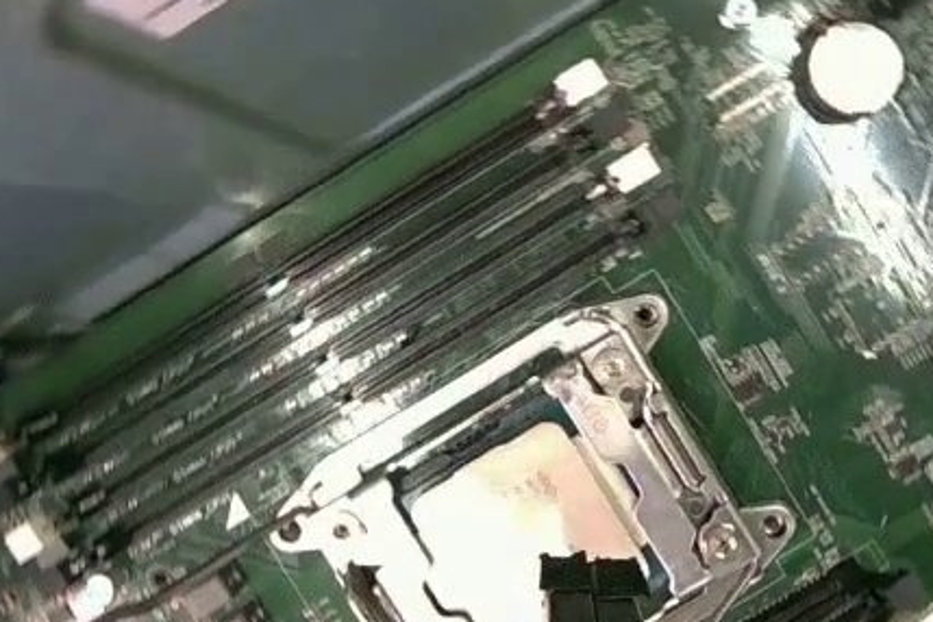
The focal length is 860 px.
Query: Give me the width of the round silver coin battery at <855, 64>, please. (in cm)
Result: Around 2.1 cm.
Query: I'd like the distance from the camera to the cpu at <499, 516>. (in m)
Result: Around 0.188 m.
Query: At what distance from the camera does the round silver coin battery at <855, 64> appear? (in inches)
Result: Around 7.3 in.
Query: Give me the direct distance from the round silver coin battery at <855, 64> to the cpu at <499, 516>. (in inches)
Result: Around 4.9 in.
